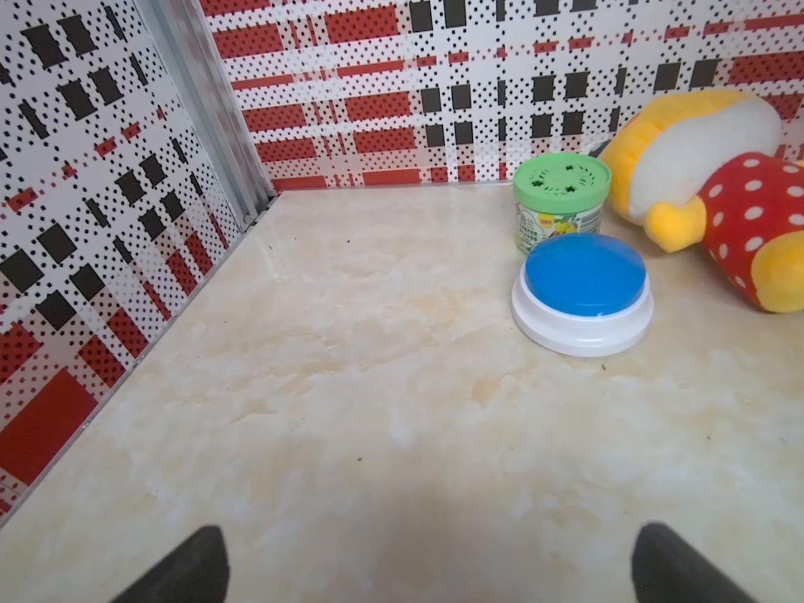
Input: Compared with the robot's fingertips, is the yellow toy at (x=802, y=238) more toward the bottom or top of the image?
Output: top
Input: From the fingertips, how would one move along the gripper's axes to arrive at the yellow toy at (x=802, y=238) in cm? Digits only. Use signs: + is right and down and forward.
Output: (19.4, -2.1, 14.8)
